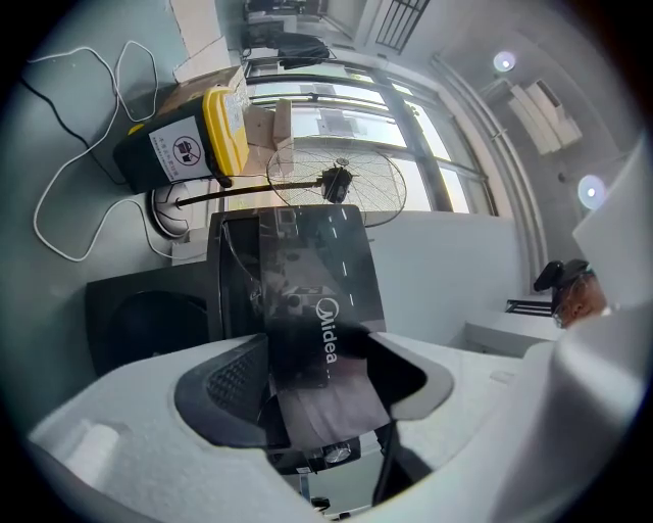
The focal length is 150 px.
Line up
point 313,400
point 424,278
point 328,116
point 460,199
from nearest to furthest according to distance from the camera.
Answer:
point 313,400
point 424,278
point 328,116
point 460,199

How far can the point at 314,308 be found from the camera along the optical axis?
0.108 m

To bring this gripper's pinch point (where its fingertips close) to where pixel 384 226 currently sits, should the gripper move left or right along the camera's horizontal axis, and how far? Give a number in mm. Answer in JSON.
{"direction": "right", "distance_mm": 471}

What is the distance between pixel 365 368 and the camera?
9.9 cm

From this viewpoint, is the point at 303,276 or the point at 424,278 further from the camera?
the point at 424,278

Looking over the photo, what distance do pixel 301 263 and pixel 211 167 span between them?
25.79 inches

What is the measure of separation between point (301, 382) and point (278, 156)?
130.8 centimetres

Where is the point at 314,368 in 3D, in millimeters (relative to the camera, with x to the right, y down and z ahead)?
(-7, 81, 98)

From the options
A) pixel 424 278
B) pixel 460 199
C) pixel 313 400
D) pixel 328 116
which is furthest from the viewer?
pixel 460 199

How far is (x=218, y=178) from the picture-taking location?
1.657 ft

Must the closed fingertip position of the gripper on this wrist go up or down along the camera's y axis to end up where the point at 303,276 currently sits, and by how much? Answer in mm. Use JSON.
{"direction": "up", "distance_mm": 40}

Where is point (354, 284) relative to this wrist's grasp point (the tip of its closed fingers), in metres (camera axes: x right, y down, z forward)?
(0.015, -0.033, 0.004)

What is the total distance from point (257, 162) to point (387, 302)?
1.439m

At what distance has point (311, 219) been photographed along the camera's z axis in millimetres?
125

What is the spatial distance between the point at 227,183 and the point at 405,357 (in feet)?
2.416

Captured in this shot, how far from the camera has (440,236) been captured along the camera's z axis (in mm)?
1257

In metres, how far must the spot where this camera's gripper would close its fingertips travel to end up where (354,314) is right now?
0.019

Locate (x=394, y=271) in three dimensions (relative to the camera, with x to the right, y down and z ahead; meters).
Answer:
(0.549, 0.106, 1.133)

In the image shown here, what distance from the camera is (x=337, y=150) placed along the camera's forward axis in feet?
5.143

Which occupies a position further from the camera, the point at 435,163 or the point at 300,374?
the point at 435,163

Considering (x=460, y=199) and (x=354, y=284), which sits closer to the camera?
(x=354, y=284)

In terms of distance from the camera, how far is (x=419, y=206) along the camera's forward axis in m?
1.727

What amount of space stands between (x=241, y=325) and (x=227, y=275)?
4.2 cm

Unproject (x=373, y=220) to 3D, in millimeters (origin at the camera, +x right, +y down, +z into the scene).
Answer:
(392, -294, 1153)

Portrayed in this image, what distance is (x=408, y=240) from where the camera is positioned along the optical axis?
1.187 metres

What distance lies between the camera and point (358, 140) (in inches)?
65.06

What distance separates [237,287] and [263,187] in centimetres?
88.9
